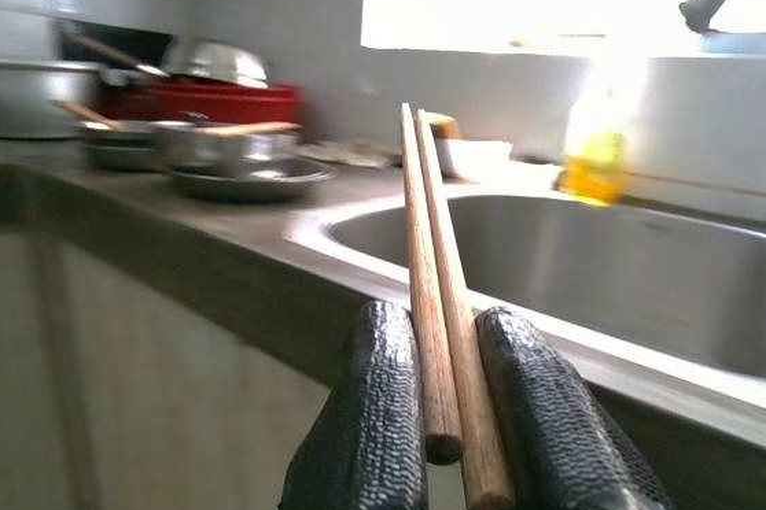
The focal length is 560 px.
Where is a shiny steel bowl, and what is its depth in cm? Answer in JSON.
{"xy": [202, 59], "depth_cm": 93.7}
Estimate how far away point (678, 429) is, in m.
0.23
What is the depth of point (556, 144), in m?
0.80
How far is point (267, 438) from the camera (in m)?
0.48
